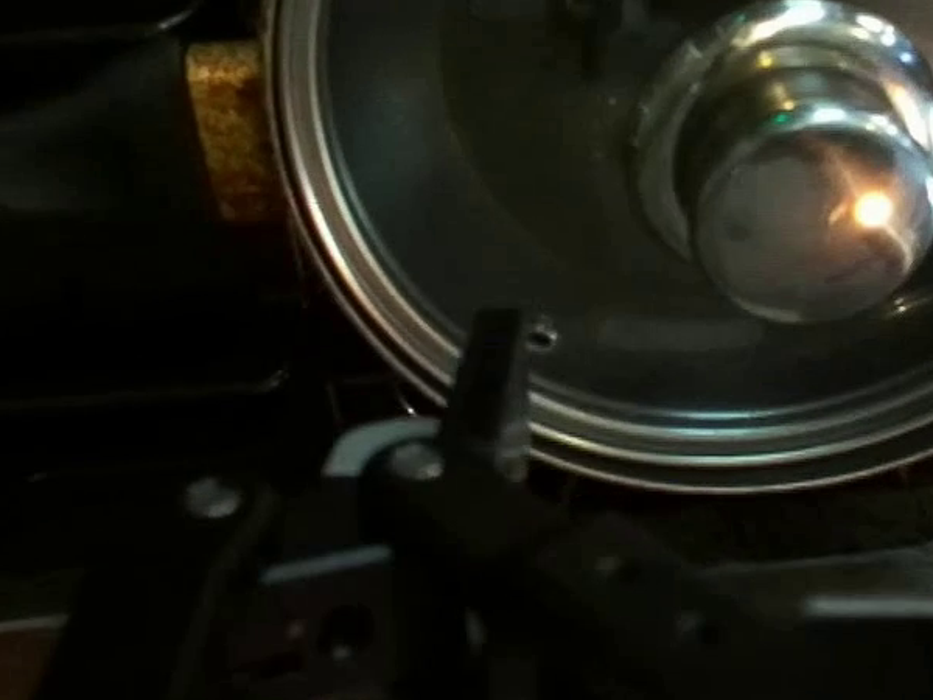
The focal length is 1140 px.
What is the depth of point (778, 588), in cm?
41.3
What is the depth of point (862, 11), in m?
0.231
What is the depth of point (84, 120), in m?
0.226
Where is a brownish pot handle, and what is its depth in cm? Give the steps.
Position in the image: (227, 131)
Edge pixels: (218, 42), (247, 223)
Size in pixels = √((247 − 218)² + (223 − 42)²) = 183 px
Physical size ≈ 3.8 cm
Distance from the camera = focal length × physical size / size in pixels = 1140 × 3.8 / 183 = 23.7 cm
